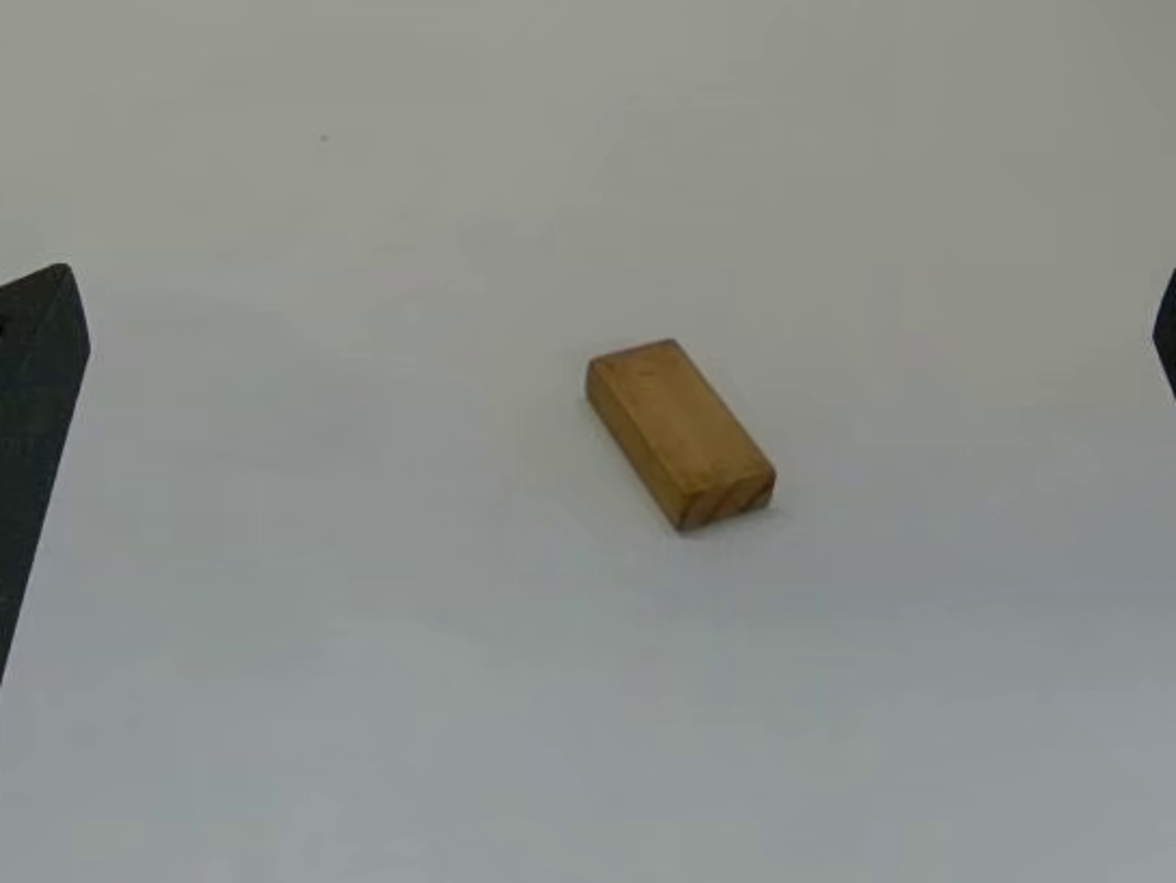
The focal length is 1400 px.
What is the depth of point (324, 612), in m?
0.337
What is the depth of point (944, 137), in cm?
52.4
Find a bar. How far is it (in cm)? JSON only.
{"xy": [680, 432], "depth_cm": 37.0}
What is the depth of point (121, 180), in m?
0.481
